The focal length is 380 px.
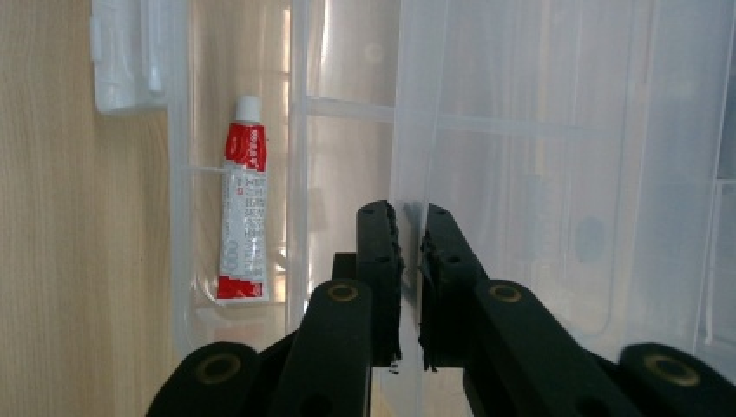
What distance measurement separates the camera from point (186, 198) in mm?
242

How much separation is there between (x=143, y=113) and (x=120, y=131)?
0.02 meters

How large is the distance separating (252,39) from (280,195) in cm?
10.7

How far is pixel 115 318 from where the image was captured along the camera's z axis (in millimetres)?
231

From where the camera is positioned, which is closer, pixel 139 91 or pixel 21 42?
pixel 139 91

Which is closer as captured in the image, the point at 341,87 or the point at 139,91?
the point at 139,91

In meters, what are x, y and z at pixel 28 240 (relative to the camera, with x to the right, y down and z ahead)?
(-0.191, 0.018, 0.211)

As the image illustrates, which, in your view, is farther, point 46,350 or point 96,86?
point 46,350

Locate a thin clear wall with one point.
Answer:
(408,174)

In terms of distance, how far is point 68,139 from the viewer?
0.22 metres

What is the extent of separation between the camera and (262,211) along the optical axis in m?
0.25

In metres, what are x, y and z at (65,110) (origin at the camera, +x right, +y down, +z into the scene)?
(-0.173, -0.056, 0.214)

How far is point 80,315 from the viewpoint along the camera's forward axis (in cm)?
22.3

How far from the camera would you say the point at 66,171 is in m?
0.22

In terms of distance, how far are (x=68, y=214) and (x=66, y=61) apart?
8.7 centimetres

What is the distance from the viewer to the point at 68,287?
22.0cm

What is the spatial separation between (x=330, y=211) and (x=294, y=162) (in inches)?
1.63

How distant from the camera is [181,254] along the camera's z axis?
24.4 cm
